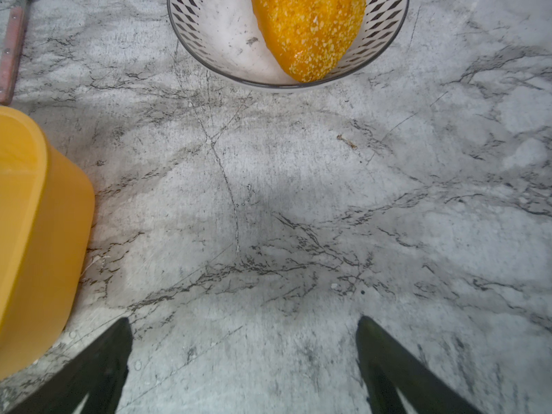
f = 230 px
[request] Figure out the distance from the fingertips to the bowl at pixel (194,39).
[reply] 22.7 cm
